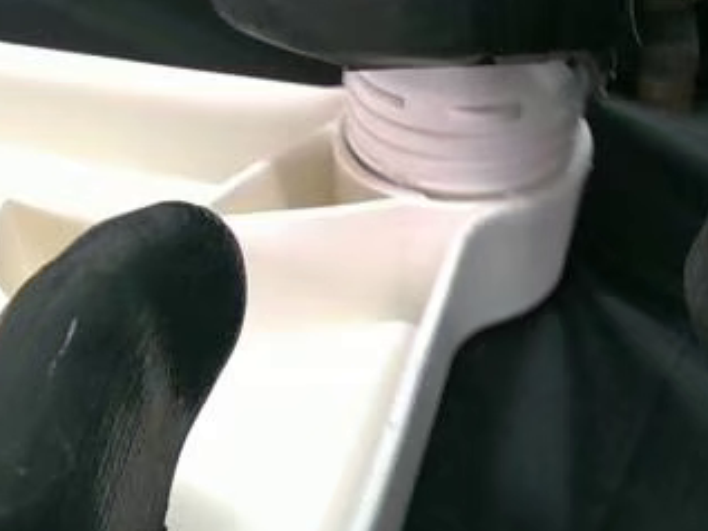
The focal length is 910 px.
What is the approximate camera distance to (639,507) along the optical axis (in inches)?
6.90

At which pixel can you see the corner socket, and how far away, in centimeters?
[467,134], 17.4 centimeters

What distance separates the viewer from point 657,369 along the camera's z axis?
0.200 metres

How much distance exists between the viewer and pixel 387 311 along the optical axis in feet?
0.613

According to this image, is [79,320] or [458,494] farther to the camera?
[458,494]

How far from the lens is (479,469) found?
181mm

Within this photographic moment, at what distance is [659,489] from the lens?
17.8 centimetres

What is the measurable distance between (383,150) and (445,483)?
0.066 m

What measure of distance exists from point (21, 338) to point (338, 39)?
0.278 ft

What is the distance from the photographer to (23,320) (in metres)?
0.071

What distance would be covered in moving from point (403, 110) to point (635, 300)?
3.09 inches

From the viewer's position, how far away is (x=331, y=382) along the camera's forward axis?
0.581 ft

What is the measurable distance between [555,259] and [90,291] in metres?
0.143

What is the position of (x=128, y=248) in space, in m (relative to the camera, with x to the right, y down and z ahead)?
(-0.021, -0.002, 0.085)

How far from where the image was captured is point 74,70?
0.691ft

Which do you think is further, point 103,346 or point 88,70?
point 88,70

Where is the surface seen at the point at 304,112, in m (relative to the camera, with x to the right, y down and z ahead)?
(-0.011, -0.035, 0.206)

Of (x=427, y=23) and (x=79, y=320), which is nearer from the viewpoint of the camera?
(x=79, y=320)
